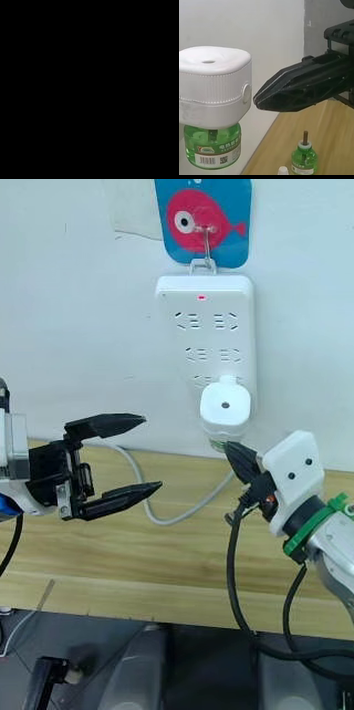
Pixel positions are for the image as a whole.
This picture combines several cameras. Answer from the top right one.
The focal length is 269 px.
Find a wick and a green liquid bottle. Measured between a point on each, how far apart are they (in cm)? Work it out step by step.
Wick: at (305, 137), depth: about 41.2 cm
Green liquid bottle: at (212, 146), depth: about 17.7 cm
Gap in the image plane: about 11.4 cm
Depth gap = 41.2 - 17.7 = 23.5 cm
Distance = sqrt(gap in the image plane^2 + depth gap^2) = sqrt(11.4^2 + 23.5^2) = 26.1 cm
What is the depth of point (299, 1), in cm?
64.2
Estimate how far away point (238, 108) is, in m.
0.17
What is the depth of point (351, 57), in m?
0.19
